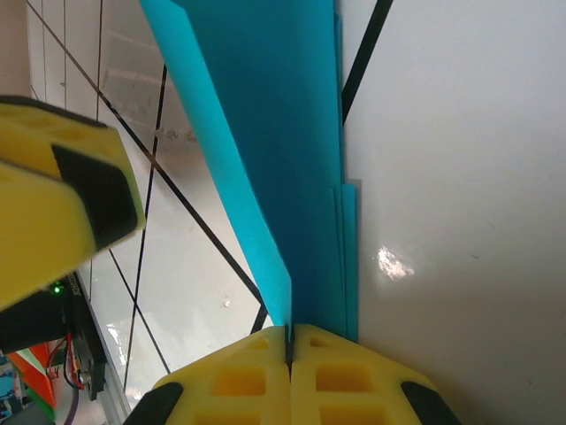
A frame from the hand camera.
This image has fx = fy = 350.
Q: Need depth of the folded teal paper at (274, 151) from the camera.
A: approx. 8.4 centimetres
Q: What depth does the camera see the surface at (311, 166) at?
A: approx. 8.2 centimetres
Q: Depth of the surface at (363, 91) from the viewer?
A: approx. 7.7 centimetres
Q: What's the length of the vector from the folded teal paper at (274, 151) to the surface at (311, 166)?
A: approx. 1.0 centimetres
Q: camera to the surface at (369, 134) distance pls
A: approx. 7.8 centimetres
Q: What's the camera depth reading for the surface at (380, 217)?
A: approx. 7.8 centimetres
